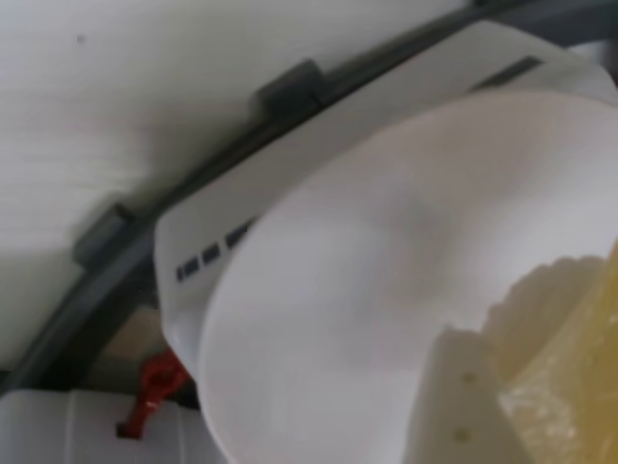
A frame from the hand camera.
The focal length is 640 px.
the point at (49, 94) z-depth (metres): 0.173
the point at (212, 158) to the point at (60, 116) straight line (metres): 0.047
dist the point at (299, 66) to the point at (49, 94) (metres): 0.073
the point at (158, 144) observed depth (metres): 0.191
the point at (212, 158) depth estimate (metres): 0.198
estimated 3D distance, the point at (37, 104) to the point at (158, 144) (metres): 0.037
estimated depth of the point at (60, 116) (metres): 0.178
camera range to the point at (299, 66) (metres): 0.190
